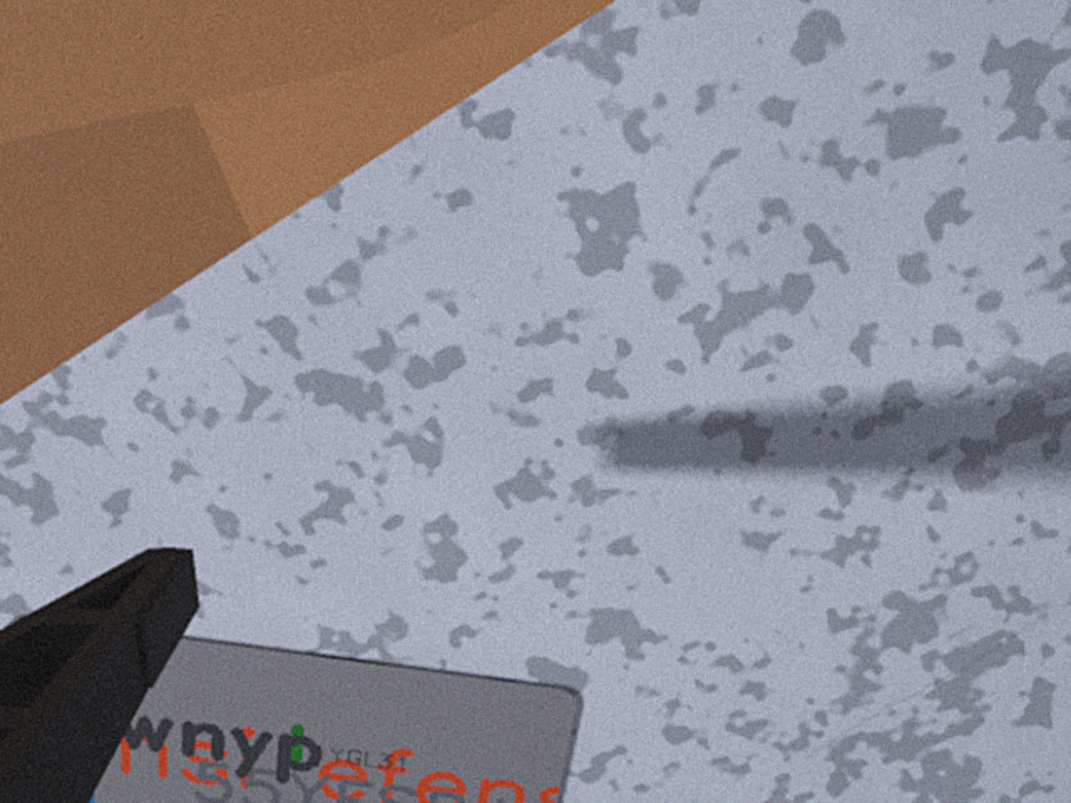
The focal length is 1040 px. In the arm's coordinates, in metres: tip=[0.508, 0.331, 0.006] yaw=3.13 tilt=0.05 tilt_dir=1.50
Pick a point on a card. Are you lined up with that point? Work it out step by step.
Card: pixel (335, 733)
Spot straight below the gripper: (618, 447)
Gap right in the picture ≈ -0.041 m
Gap up in the picture ≈ -0.049 m
Picture right, in the arm's axes = (cos(yaw), sin(yaw)) = (cos(3.13), sin(3.13)) = (-1.000, 0.012)
Picture up, in the arm's axes = (-sin(yaw), cos(yaw)) = (-0.012, -1.000)
Move = gap right × picture right + gap up × picture up = -0.041 × (-1.000, 0.012) + (-0.049) × (-0.012, -1.000) = (0.042, 0.049) m
Target = tip + move = (0.508, 0.331) + (0.042, 0.049) = (0.550, 0.380) m
Length of the move = √(0.042² + 0.049²) = 0.065 m
Lined up (within 0.02 m)? 0.065 ≥ 0.02, so no
